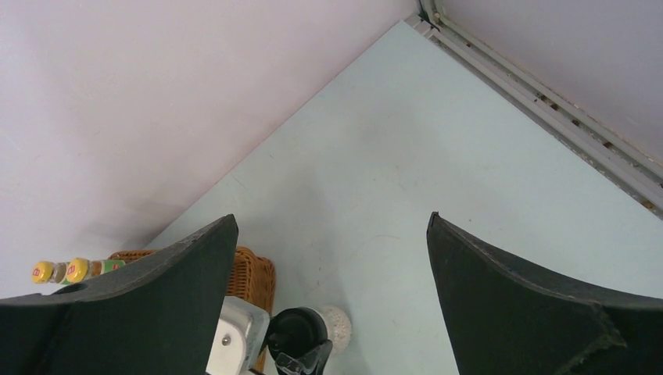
Prompt: How far away does the spot at pixel (542, 141) sit from the point where this was shot? Use mm. Answer in a sentence.
Response: The camera is 418 millimetres from the spot at pixel (542, 141).

Prompt: If you measured straight from the spot at pixel (99, 232) to the spot at pixel (246, 148) with a ruler, what would you get? Use mm. Answer in a sentence.
Response: It comes to 331 millimetres.

Prompt: camera-to-spot at pixel (246, 148) minus camera-to-spot at pixel (486, 355)? Use mm. Tell me briefly.
Response: Roughly 573 millimetres.

Prompt: the depth at the spot at pixel (53, 69)? Use mm. Tell me briefly.
Response: Depth: 432 millimetres.

Prompt: Could you work out the distance between the spot at pixel (486, 355) and the spot at pixel (53, 69)? Use mm. Answer in a sentence.
Response: The distance is about 565 millimetres.

Prompt: Which lies at a shorter distance from the camera: the spot at pixel (513, 310) or the spot at pixel (99, 232)? Answer in a sentence.
Response: The nearer one is the spot at pixel (513, 310).

Prompt: Let me know the depth of the spot at pixel (178, 81). Use mm. Tell me briefly.
Response: Maybe 513 millimetres.

